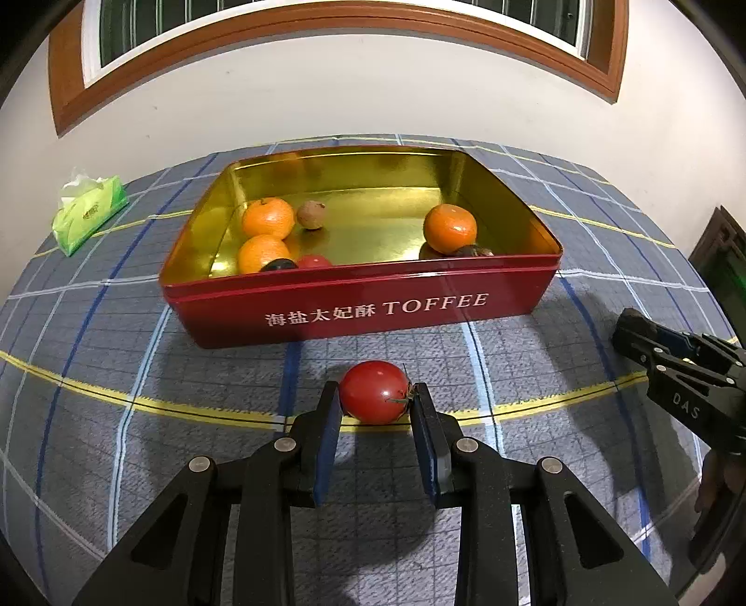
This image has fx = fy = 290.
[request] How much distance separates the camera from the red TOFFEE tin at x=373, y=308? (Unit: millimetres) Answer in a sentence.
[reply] Measured from the camera, the red TOFFEE tin at x=373, y=308 is 148mm away.
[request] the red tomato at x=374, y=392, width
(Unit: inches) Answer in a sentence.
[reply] Side to side, the width of the red tomato at x=374, y=392 is about 1.1in.
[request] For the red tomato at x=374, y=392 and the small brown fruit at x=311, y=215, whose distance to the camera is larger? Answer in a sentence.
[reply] Of the red tomato at x=374, y=392 and the small brown fruit at x=311, y=215, the one farther from the camera is the small brown fruit.
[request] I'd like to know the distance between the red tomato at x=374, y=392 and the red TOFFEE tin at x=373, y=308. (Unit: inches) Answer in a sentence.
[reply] A string stretched from the red tomato at x=374, y=392 to the red TOFFEE tin at x=373, y=308 would measure 2.1in.
